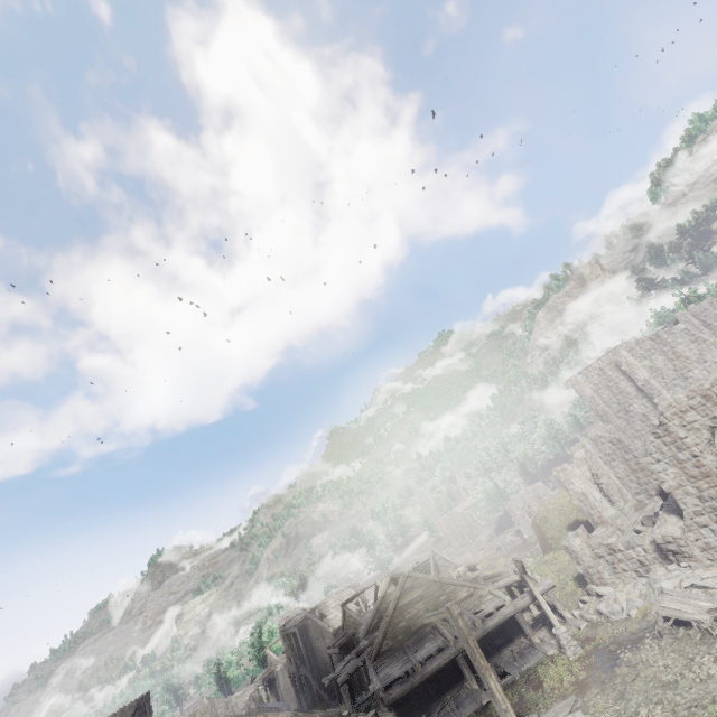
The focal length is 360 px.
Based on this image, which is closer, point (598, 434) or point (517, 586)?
point (517, 586)

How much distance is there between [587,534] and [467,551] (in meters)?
52.1

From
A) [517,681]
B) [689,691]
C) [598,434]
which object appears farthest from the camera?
[598,434]

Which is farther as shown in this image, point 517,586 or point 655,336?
point 655,336

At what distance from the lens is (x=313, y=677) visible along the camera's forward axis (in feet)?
152

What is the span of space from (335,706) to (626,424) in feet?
147

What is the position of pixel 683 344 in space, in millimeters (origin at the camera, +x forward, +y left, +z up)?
(32844, -29816, 1283)

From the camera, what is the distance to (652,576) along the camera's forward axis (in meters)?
19.3

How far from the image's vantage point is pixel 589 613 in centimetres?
2052

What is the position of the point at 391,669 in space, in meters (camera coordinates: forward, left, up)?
(19.77, -1.82, -17.14)

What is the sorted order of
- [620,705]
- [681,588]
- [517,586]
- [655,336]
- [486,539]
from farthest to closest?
1. [486,539]
2. [655,336]
3. [517,586]
4. [681,588]
5. [620,705]

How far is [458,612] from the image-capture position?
416 inches

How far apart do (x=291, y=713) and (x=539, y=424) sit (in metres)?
74.7

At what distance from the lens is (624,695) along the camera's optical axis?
1368cm

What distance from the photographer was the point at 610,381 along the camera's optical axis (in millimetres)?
37344

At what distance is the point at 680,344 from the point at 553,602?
1056 inches

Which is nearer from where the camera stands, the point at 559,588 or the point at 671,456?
the point at 671,456

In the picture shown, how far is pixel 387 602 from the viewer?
34.1 meters

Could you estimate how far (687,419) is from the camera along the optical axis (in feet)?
59.1

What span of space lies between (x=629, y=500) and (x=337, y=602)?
137 ft

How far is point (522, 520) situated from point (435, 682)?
36067mm

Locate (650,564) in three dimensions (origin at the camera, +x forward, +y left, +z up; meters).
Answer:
(19.58, -15.94, -11.23)

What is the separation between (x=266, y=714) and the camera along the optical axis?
17188 mm
